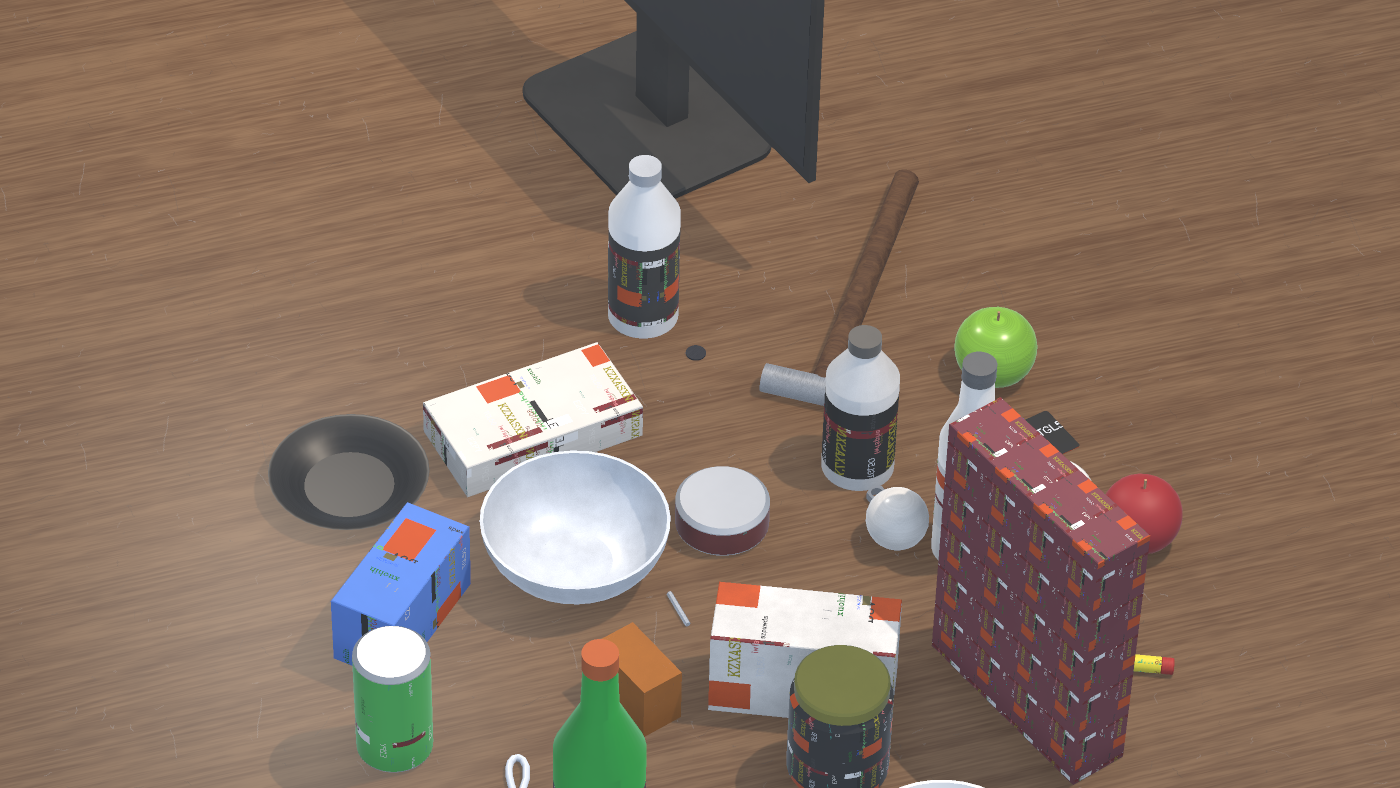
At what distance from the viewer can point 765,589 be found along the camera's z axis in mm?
4171

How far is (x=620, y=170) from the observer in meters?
4.667

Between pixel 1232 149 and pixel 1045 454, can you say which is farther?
pixel 1232 149

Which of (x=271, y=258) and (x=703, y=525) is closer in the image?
(x=703, y=525)

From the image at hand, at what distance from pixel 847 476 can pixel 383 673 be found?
535 millimetres

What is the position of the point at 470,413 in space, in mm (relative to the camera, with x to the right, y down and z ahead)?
(-208, 18, 4390)

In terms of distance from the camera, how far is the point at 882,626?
4.143m

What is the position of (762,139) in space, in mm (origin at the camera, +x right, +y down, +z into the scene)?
(61, -248, 4703)

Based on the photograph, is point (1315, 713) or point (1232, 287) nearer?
point (1315, 713)

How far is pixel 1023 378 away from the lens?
4.491 m

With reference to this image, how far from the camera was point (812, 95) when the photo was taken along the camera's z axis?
440.4 centimetres

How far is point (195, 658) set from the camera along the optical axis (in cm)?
422.7

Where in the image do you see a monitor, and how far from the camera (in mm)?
[692,91], 4750 mm

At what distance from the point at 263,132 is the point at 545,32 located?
312mm

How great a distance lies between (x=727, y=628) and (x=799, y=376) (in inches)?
15.19

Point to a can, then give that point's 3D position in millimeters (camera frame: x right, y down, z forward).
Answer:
[393, 698], at (-258, 256, 4066)

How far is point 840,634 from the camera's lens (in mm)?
4136

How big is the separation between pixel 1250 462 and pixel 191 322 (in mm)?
993

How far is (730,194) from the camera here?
4.661m
